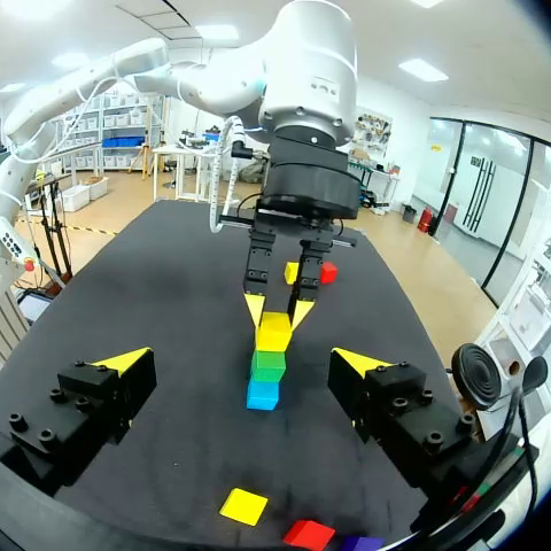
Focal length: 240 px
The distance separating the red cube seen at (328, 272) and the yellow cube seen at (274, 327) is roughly 0.261 meters.
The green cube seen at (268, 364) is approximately 0.033 meters in width.
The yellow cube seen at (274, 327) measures 0.034 meters across.
